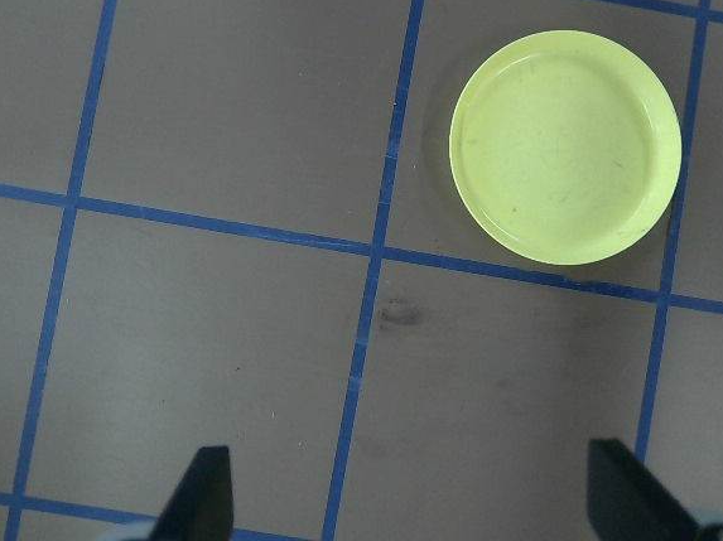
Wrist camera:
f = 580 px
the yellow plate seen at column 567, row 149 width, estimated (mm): 184
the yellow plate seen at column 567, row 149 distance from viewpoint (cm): 47.1
